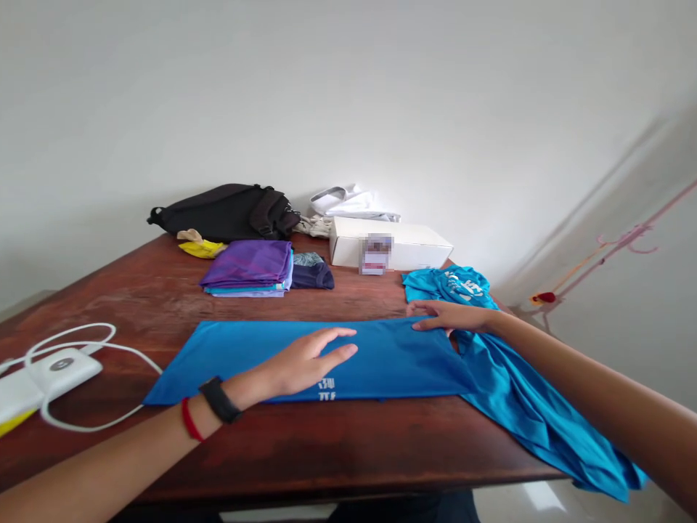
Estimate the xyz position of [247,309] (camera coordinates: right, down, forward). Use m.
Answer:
(-0.208, 0.131, 0.451)

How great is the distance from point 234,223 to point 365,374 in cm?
62.0

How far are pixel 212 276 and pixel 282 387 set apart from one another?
1.087 feet

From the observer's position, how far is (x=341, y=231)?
632 millimetres

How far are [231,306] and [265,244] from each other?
24.2cm

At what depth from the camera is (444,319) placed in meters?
0.392

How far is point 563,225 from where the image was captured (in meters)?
1.250

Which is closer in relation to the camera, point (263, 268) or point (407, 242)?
point (263, 268)

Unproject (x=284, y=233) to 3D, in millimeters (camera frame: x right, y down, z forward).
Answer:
(-191, -113, 658)

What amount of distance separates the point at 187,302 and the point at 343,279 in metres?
0.364

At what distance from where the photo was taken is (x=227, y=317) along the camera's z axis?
42.4 cm

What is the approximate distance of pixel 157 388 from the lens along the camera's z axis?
279 millimetres

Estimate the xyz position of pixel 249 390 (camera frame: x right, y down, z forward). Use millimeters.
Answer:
(-104, 179, 233)

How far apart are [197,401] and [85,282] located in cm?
51.1

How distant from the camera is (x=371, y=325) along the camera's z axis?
16.52 inches

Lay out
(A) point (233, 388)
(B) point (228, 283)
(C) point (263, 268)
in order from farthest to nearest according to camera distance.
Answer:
1. (C) point (263, 268)
2. (B) point (228, 283)
3. (A) point (233, 388)

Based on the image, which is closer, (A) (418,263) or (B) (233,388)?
(B) (233,388)

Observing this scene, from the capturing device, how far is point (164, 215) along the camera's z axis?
64.2 cm

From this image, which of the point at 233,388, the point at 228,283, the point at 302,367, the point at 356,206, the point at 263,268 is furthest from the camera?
the point at 356,206

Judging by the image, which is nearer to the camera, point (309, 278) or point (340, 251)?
point (309, 278)

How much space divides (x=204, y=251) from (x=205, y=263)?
0.141ft

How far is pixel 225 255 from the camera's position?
525 mm

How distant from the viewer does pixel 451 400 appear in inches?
13.68
